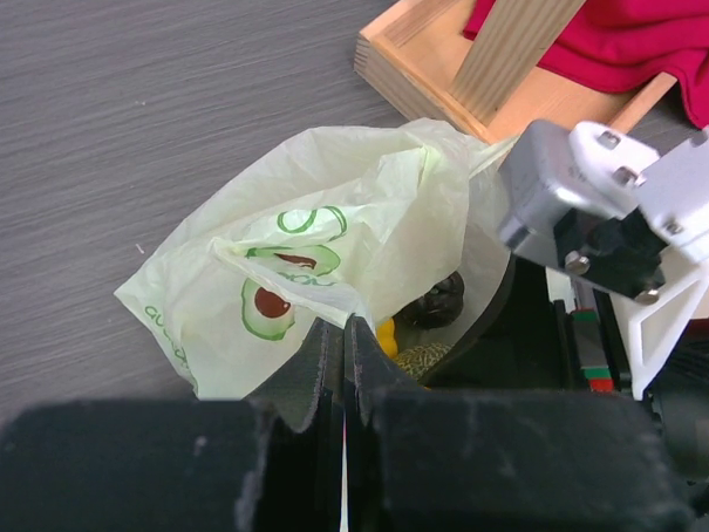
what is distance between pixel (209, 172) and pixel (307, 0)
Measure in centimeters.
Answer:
approx. 22.1 cm
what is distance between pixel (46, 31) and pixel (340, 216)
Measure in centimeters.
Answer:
approx. 44.1 cm
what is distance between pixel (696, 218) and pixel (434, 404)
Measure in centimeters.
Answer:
approx. 10.5 cm
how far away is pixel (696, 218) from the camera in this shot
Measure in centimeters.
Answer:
approx. 10.6 cm
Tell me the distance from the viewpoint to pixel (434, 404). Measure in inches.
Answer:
approx. 1.4 in
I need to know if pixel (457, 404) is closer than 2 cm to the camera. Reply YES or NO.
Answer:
NO
